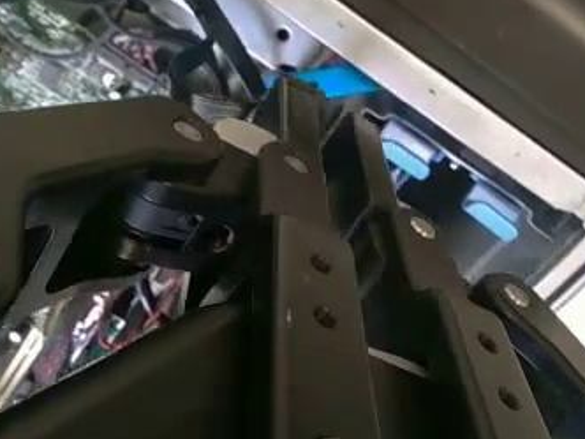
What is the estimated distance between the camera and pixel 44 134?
9.2cm

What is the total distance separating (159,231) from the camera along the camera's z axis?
0.352ft

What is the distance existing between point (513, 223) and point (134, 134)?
0.125m

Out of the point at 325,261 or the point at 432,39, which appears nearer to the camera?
the point at 325,261

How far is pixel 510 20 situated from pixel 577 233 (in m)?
0.064

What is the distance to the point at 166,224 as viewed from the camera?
0.350ft

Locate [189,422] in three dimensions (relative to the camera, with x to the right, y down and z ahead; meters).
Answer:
(-0.011, 0.021, 0.074)

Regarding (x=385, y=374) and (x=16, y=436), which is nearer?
(x=16, y=436)

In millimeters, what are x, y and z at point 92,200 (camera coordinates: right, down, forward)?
(-27, -3, 95)

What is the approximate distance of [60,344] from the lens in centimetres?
33.4

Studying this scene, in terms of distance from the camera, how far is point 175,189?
0.339 ft

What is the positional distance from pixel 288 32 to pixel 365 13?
0.263 ft

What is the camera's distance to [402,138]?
0.191 meters

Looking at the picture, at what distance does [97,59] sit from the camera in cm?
33.2

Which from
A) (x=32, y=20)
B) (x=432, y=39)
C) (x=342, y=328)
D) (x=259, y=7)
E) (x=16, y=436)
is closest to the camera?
(x=16, y=436)

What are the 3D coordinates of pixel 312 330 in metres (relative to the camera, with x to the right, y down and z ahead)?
(0.002, 0.013, 0.082)

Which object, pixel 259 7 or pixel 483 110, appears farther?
pixel 259 7

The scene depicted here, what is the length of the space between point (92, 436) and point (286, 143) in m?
0.071

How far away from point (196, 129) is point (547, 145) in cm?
10.0

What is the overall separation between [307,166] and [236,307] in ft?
0.127

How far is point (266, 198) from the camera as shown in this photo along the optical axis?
0.107 metres

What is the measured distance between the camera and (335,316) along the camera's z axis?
86 millimetres

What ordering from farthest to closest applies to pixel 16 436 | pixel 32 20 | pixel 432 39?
pixel 32 20 > pixel 432 39 > pixel 16 436
